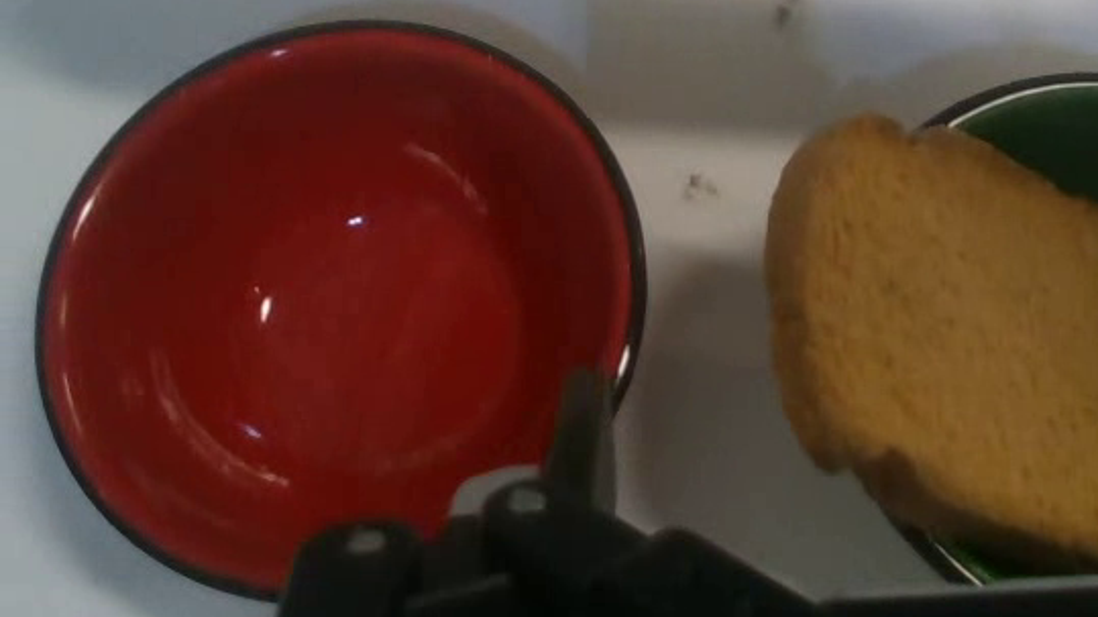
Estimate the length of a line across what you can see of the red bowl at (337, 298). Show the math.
True size ≈ 15.5 cm
Edge pixels: (60, 443), (597, 134)
Size in pixels = √((597 − 60)² + (443 − 134)²) = 620 px
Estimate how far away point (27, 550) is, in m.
0.350
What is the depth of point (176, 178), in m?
0.341
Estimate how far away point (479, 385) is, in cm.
36.5
